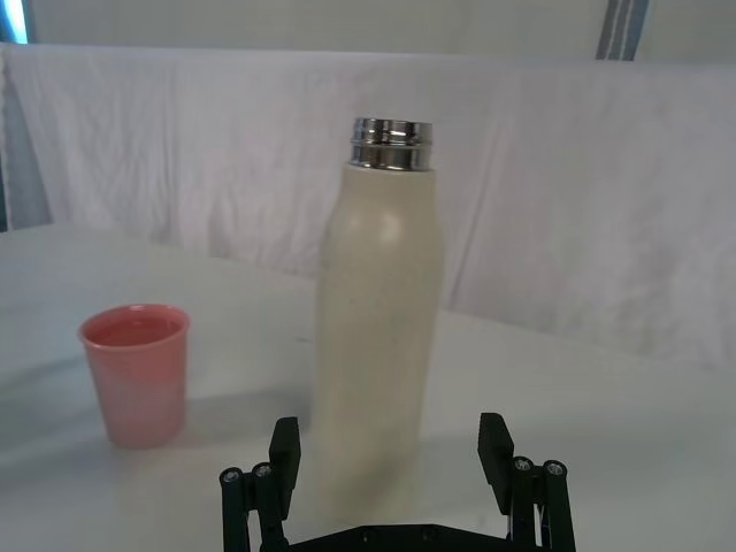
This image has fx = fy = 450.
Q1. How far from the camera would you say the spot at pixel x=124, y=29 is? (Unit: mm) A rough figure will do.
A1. In camera coordinates, the spot at pixel x=124, y=29 has a depth of 1029 mm.

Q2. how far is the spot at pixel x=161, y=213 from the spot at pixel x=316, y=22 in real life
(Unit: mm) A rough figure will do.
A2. Between the spot at pixel x=316, y=22 and the spot at pixel x=161, y=213, the distance is 455 mm.

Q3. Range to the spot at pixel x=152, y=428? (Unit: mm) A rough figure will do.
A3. Along the camera's viewing axis, the spot at pixel x=152, y=428 is 305 mm out.

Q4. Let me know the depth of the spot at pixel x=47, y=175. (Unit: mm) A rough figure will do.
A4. The camera is separated from the spot at pixel x=47, y=175 by 901 mm.

